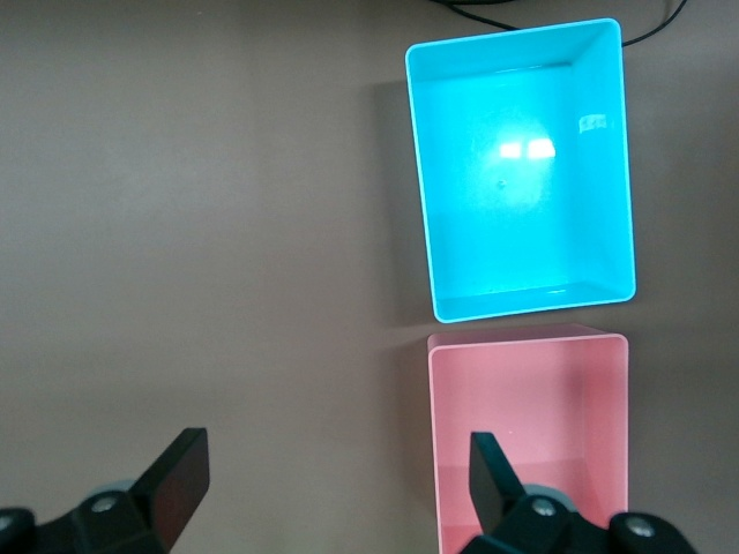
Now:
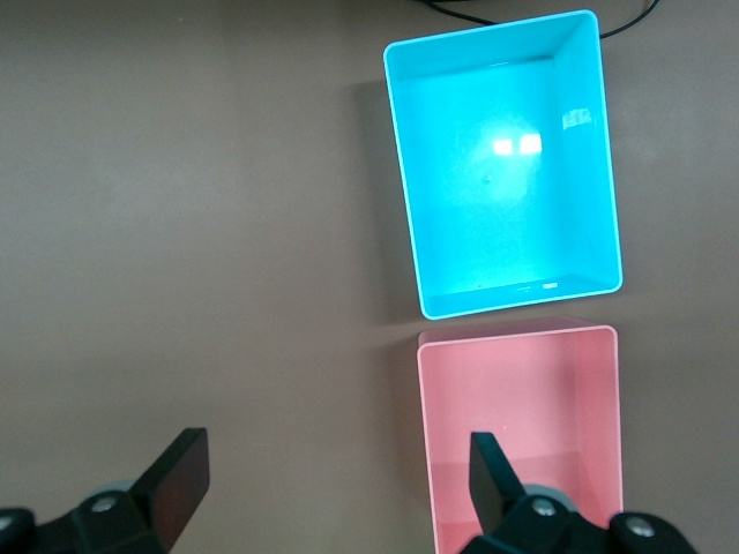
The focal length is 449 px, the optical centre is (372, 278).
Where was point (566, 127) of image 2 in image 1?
[582, 133]
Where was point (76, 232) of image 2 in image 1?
[88, 224]
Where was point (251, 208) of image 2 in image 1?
[264, 205]
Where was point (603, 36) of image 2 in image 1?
[625, 44]
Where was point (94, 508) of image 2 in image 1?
on the gripper
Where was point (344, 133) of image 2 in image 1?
[361, 133]
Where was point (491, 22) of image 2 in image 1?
[513, 27]
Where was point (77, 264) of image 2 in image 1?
[88, 256]
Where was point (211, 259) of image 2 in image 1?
[223, 254]
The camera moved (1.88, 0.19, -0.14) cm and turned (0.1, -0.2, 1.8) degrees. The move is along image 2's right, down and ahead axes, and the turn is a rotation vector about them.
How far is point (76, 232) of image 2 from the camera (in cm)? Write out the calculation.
Match in image 1: (88, 224)
Lens distortion: small
Without the rotation = (88, 224) rotated by (-0.1, 0.2, -1.8) degrees = (89, 234)
Disparity in x = 89 - 76 = 13 px
Pixels from centre = 89 - 372 = -283 px
Depth = (focal length * move right - pixels from centre * move ahead) / disparity = (449 * 1.88 - (-283) * (-0.14)) / 13 = (844.12 - 39.62) / 13 = 804.5 / 13 = 61.9 cm
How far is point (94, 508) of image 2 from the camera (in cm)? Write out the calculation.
Match in image 1: it moves with the camera, so can't triangulate
Depth by eye: about 10.3 cm
